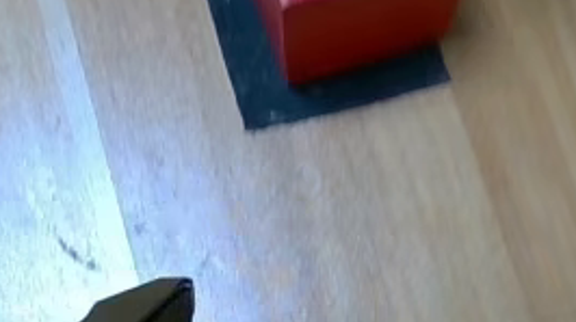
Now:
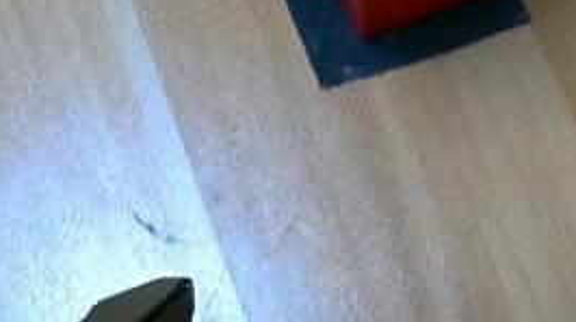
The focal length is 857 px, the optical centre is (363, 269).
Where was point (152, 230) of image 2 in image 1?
[74, 255]
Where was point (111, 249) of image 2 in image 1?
[34, 270]
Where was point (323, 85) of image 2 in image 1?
[248, 128]
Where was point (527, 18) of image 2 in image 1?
[446, 79]
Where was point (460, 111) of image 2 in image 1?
[375, 162]
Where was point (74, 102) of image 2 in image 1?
[10, 126]
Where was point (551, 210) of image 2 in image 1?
[451, 263]
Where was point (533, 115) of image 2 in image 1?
[444, 172]
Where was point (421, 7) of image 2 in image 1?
[346, 62]
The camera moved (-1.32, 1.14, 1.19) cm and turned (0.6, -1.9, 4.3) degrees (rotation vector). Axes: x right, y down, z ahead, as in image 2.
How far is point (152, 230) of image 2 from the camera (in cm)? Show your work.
Same point in image 1: (74, 255)
Lens distortion: small
With the camera's turn undone = (74, 255) rotated by (-0.6, 1.9, -4.3) degrees = (105, 284)
Disparity in y = 284 - 230 = 54 px
Pixels from centre = 284 - 269 = 15 px
Depth = (focal length * move down - pixels from centre * move ahead) / disparity = (857 * 1.14 - 15 * 1.19) / 54 = (976.98 - 17.85) / 54 = 959.13 / 54 = 17.8 cm
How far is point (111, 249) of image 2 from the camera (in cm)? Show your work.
Same point in image 1: (34, 270)
Lens distortion: small
With the camera's turn undone = (34, 270) rotated by (-0.6, 1.9, -4.3) degrees = (67, 302)
Disparity in y = 302 - 249 = 53 px
Pixels from centre = 302 - 269 = 33 px
Depth = (focal length * move down - pixels from centre * move ahead) / disparity = (857 * 1.14 - 33 * 1.19) / 53 = (976.98 - 39.27) / 53 = 937.71 / 53 = 17.7 cm
